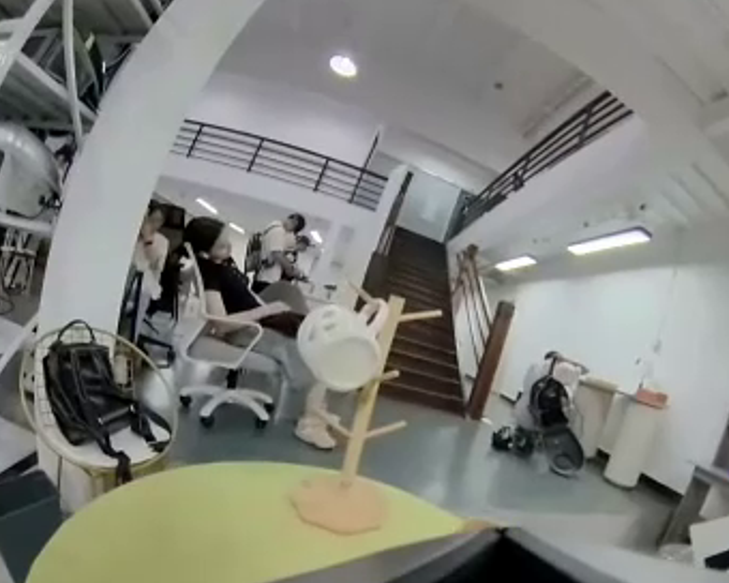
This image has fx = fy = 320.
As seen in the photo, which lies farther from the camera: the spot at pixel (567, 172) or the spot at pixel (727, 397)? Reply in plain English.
My answer is the spot at pixel (567, 172).
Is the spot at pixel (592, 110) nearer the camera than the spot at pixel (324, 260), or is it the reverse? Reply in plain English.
It looks like the spot at pixel (592, 110) is nearer.
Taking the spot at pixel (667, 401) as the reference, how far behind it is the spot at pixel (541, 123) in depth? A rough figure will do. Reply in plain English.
The spot at pixel (541, 123) sits 3.3 m further back.
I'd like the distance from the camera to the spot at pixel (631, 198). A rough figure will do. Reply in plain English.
The camera is 2.2 m from the spot at pixel (631, 198).
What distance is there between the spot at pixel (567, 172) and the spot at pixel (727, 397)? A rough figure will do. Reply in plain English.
2.3 m
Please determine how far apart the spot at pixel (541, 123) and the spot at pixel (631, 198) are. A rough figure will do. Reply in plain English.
About 3.6 m.
